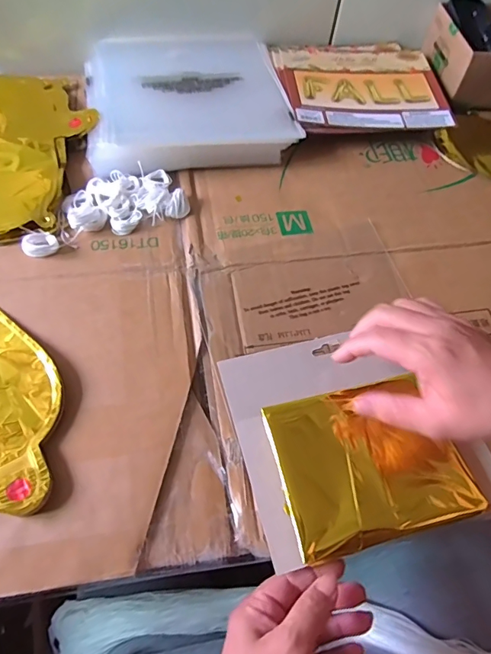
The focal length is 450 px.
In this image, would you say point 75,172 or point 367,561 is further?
point 75,172

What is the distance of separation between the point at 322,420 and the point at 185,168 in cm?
31.2

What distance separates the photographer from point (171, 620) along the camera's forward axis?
0.439m

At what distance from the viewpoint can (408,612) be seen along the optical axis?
411mm

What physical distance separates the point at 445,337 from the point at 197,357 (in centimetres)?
19.6

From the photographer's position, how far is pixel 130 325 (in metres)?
0.391

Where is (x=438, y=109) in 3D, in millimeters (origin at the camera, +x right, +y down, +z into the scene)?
(232, -263, 539)

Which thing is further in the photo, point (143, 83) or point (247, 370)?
point (247, 370)

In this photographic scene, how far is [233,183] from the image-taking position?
491 mm

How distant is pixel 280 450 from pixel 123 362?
14.7 cm

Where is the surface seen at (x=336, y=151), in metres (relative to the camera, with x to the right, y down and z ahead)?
(0.108, -0.207, 0.528)

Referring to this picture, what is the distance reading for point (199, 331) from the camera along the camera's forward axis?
0.394m

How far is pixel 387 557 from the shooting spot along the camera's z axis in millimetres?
433

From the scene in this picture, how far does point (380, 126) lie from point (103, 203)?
32.8cm

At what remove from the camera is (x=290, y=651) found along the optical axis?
260 mm

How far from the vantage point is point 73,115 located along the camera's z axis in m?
0.503

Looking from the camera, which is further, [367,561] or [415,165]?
[415,165]

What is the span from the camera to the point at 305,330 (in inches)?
15.77

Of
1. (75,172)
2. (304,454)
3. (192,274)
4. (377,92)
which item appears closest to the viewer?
(304,454)

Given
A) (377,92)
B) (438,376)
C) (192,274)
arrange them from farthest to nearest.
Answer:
(377,92) → (192,274) → (438,376)

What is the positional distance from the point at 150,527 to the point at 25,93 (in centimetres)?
52.0

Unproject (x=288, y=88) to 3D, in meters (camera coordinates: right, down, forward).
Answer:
(0.052, -0.286, 0.537)

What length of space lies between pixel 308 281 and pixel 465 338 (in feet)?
0.554
